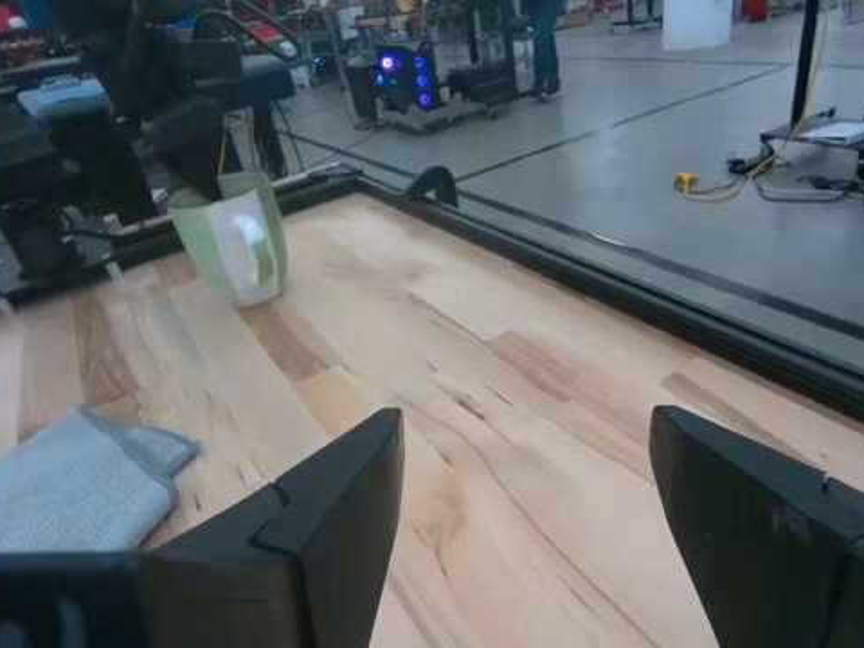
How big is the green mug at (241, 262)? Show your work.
Physical size ≈ 9.9 cm
Endpoints: (221, 201), (255, 303)
Size in pixels = √((255 − 221)² + (303 − 201)²) = 108 px
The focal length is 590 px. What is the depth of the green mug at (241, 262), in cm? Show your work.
Depth = focal length × physical size / size in pixels = 590 × 9.9 / 108 = 54.1 cm
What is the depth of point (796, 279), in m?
2.076
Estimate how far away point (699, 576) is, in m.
0.088
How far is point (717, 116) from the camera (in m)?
3.926
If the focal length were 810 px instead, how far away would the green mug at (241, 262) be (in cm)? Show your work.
Depth = focal length × physical size / size in pixels = 810 × 9.9 / 108 = 74.2 cm
